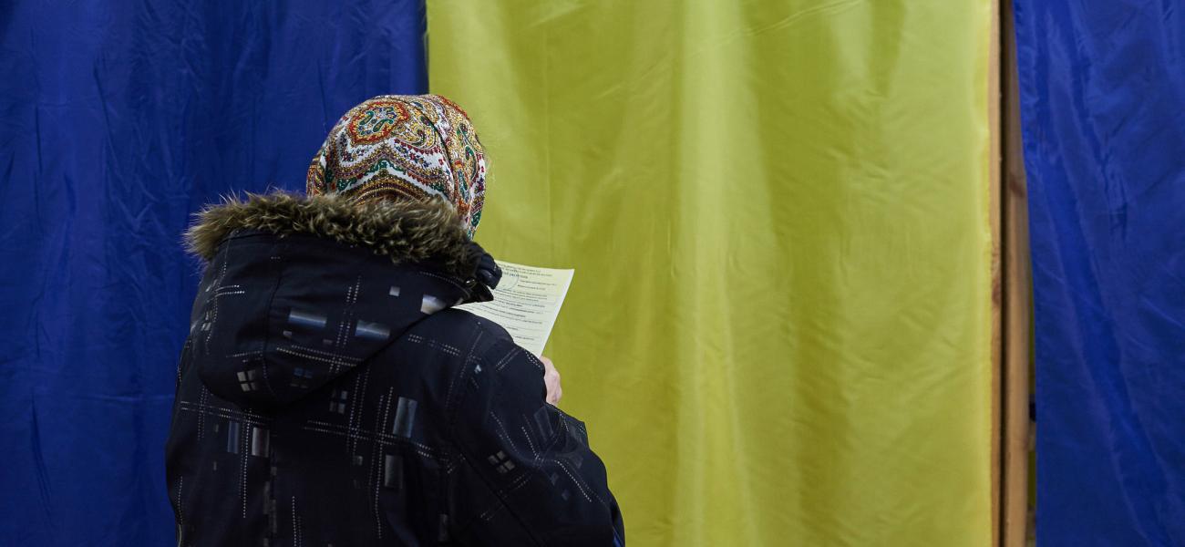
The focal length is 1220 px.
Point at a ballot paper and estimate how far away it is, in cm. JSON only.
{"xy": [526, 304], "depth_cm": 181.6}
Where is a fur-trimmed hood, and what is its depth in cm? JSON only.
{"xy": [319, 286], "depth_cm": 135.9}
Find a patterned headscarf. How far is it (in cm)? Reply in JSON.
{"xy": [403, 154], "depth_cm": 146.7}
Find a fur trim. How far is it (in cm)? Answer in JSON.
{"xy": [344, 226], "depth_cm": 136.8}
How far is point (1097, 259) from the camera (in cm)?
214.0
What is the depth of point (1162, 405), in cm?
208.4
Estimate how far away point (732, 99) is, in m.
2.436
